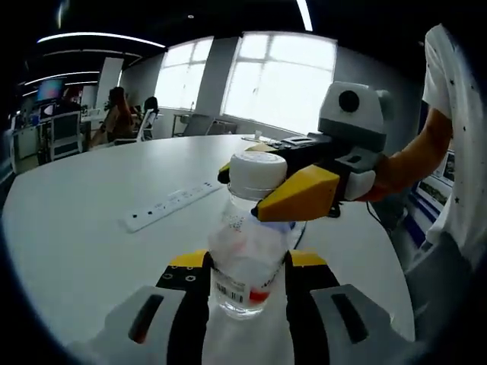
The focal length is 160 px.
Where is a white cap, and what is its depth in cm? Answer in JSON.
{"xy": [257, 172], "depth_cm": 8.0}
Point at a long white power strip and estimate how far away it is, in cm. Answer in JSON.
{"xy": [139, 218], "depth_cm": 25.0}
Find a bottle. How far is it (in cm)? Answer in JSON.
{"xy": [249, 247], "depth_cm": 9.0}
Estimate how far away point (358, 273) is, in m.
0.225
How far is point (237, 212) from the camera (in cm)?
9.0
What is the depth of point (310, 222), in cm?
38.2
